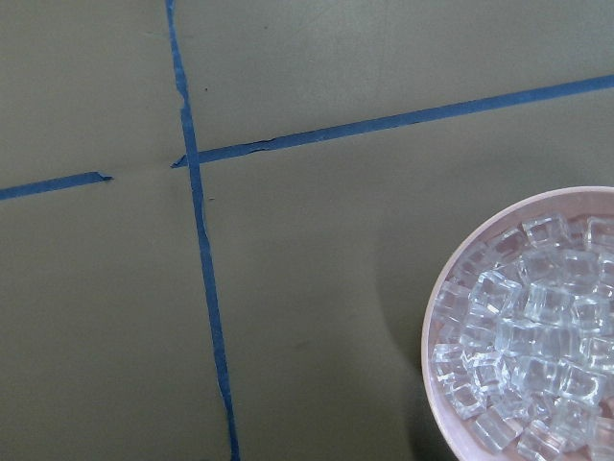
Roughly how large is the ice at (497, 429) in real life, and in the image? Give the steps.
Physical span: about 2.6 cm
Edge pixels: (482, 414), (510, 442)
Span in pixels = sqrt((510 - 482)^2 + (442 - 414)^2) = 40 px
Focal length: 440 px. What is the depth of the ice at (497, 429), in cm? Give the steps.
Depth = focal length * physical span / span in pixels = 440 * 2.6 / 40 = 28.6 cm
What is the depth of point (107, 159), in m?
0.391
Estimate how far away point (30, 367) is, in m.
0.389
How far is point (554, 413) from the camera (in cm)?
30.3
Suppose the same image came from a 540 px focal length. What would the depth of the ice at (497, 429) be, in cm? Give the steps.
Depth = focal length * physical span / span in pixels = 540 * 2.6 / 40 = 35.1 cm
